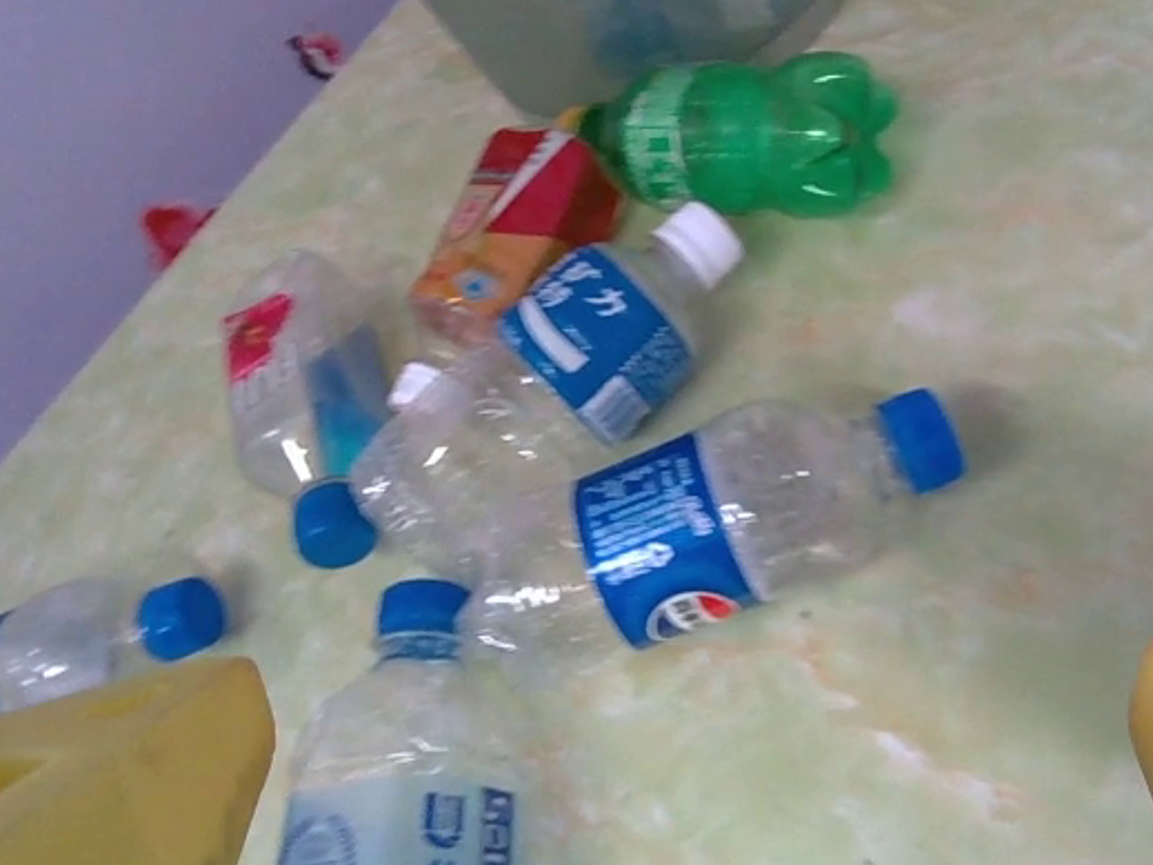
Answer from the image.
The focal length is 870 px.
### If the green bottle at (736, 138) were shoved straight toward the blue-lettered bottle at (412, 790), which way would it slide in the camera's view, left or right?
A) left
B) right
A

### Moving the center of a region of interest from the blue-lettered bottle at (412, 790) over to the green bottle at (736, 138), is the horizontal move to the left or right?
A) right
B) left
A

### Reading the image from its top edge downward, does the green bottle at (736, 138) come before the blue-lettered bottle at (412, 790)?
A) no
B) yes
B

